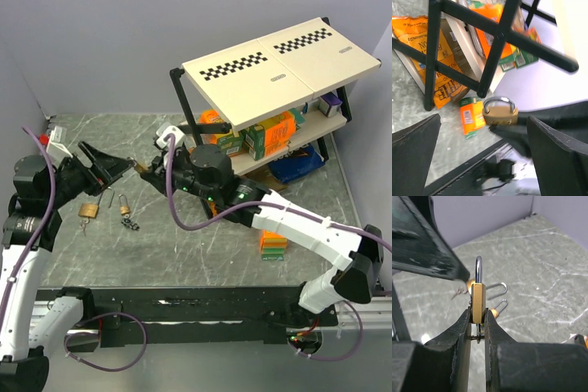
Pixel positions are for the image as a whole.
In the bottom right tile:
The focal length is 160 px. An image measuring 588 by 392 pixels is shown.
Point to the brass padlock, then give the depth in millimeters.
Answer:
[478,296], 124 millimeters

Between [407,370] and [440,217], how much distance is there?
628mm

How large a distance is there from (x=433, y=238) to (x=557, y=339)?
459 mm

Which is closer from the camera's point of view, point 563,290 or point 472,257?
point 563,290

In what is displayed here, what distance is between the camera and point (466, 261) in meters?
0.620

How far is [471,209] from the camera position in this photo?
1.994 ft

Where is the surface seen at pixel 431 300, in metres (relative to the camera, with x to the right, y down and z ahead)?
(-0.197, 0.023, 0.536)

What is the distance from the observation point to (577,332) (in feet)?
1.561

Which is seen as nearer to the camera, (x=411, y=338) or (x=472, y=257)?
(x=411, y=338)

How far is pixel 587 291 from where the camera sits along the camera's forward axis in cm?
54.3

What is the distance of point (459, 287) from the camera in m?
0.560

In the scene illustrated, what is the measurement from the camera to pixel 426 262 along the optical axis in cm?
10.7

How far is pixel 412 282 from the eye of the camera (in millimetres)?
575

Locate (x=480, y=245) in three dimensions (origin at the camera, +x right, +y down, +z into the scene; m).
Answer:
(-0.040, -0.200, 0.661)

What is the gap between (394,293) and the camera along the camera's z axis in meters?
0.557

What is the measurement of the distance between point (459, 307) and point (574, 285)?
0.397 metres

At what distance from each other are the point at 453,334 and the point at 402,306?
0.523m

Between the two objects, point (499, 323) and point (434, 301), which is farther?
point (434, 301)
